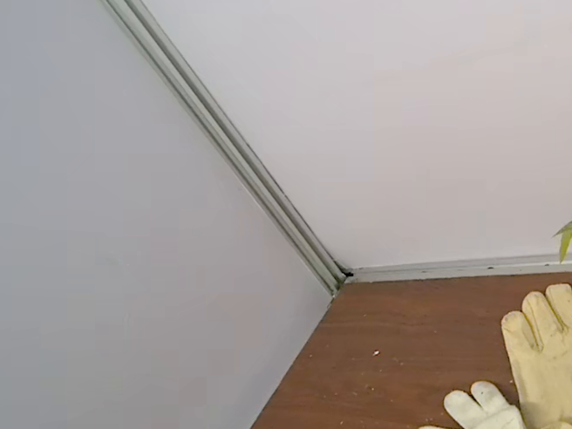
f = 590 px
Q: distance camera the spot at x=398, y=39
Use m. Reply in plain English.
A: 0.658 m.
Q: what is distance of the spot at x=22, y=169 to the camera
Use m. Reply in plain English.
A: The camera is 0.787 m from the spot at x=22, y=169.
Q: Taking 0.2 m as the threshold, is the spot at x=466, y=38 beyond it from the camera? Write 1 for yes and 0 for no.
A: 1
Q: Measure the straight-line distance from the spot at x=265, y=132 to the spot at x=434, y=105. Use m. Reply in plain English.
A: Close to 0.285 m.
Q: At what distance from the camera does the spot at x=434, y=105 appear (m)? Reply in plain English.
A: Maybe 0.684 m.
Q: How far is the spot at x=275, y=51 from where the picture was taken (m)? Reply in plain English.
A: 0.781 m.
